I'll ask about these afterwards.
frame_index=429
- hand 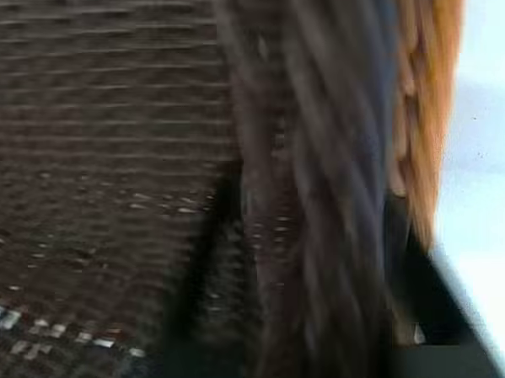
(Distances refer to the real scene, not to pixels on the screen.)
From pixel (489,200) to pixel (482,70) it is six centimetres.
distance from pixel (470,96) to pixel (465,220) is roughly six centimetres
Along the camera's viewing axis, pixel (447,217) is twenty-six centimetres out.
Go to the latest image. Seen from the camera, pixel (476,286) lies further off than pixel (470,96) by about four centimetres.
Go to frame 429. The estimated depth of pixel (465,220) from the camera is twenty-six centimetres.
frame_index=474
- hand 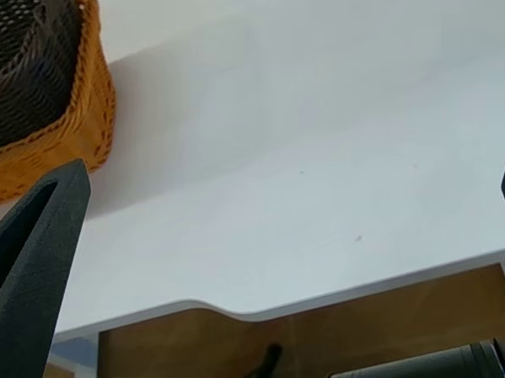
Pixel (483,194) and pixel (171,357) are ninety-three centimetres apart.
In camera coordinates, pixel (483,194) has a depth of thirty-six centimetres.
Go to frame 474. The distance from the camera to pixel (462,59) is forty-three centimetres.
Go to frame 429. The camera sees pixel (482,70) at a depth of twenty-three centimetres.
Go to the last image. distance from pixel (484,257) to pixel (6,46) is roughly fifty-four centimetres
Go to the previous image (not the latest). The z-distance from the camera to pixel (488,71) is twenty-three centimetres.
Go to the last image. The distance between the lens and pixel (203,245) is forty-three centimetres.
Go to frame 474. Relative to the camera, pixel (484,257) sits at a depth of thirty-four centimetres.
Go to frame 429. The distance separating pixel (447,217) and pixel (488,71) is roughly seven centimetres.
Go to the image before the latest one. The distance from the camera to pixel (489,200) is twenty-five centimetres.
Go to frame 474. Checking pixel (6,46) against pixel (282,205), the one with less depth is pixel (282,205).
